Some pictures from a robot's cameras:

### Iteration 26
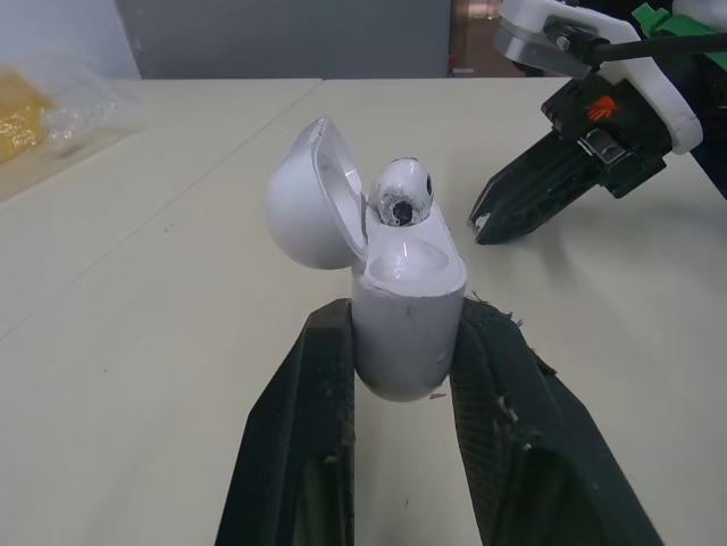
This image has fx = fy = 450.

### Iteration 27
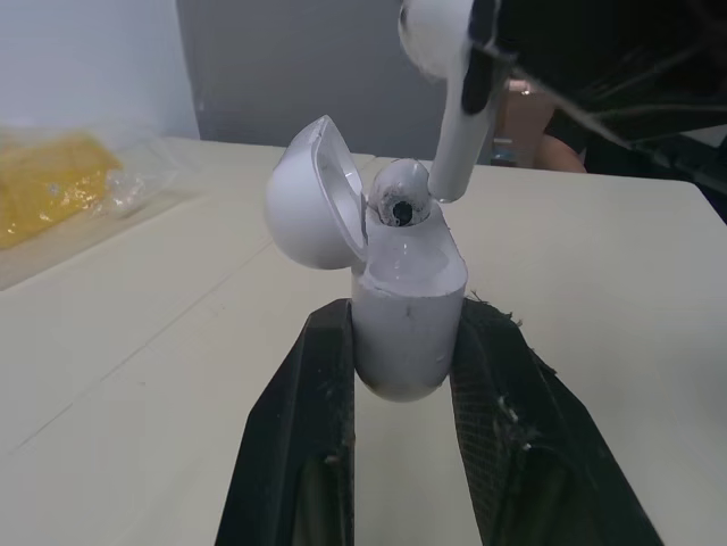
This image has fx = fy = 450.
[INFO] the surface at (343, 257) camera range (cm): 7
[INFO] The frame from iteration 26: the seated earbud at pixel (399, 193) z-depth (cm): 8
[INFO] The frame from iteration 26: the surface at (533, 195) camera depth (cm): 25
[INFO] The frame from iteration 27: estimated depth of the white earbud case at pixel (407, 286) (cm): 7
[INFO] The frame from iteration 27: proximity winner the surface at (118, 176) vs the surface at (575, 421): surface at (575, 421)
